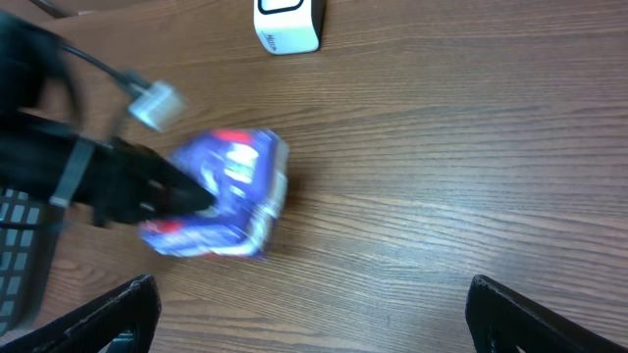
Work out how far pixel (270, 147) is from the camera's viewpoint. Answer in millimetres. roughly 321 mm
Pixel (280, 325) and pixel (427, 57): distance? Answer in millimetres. roughly 383 mm
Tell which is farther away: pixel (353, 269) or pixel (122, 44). pixel (122, 44)
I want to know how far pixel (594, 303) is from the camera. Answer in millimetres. roughly 286 mm
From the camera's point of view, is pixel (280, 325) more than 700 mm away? no
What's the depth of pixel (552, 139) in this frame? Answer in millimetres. roughly 334 mm
